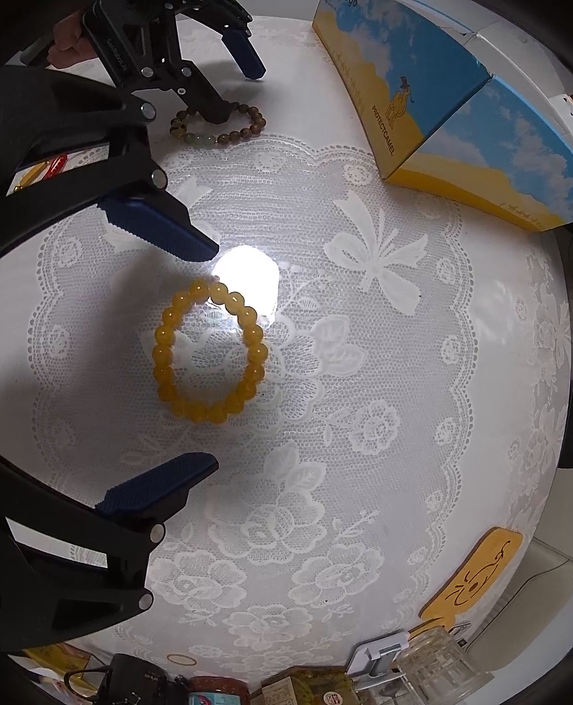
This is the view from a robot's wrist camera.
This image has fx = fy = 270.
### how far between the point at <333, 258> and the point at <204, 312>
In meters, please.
roughly 0.077 metres

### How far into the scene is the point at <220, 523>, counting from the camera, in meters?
roughly 0.137 metres

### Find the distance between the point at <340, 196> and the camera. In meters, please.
roughly 0.146 metres

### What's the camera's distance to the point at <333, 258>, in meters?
roughly 0.146 metres

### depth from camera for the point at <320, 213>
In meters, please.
roughly 0.144 metres

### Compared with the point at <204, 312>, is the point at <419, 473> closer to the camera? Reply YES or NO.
NO

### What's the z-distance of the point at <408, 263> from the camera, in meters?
roughly 0.154 metres

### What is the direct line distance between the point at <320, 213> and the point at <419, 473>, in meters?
roughly 0.180 metres

